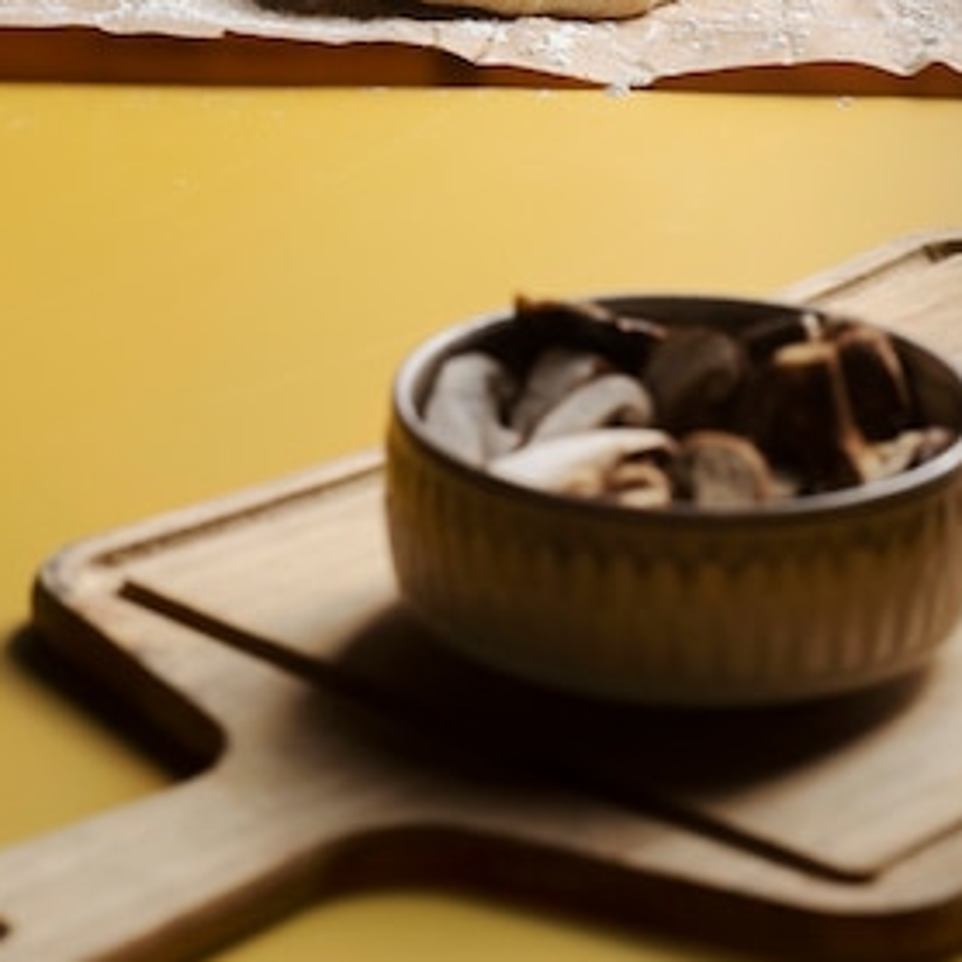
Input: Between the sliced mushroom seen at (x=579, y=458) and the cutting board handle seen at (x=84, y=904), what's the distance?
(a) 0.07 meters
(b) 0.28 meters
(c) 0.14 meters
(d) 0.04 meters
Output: c
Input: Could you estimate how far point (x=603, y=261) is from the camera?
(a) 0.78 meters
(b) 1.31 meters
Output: b
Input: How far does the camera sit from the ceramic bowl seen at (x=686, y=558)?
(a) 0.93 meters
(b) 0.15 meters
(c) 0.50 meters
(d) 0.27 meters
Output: a
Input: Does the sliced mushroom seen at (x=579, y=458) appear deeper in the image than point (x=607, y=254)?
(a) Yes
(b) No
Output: b
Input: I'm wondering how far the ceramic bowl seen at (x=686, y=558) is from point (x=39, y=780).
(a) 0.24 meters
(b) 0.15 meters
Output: b
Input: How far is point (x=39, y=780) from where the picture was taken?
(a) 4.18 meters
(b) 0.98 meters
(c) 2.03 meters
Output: b
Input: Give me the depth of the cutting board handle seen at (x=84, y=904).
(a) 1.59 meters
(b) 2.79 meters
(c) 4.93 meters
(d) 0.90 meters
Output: d
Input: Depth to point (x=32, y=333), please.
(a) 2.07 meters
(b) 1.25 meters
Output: b
